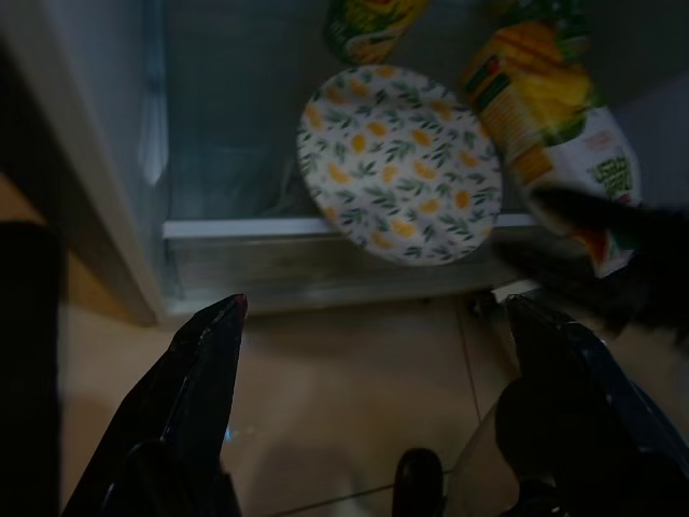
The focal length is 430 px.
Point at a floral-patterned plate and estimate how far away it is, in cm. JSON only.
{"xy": [398, 162], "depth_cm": 28.7}
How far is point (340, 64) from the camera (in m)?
0.296
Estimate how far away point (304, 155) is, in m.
0.262
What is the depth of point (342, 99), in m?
0.283
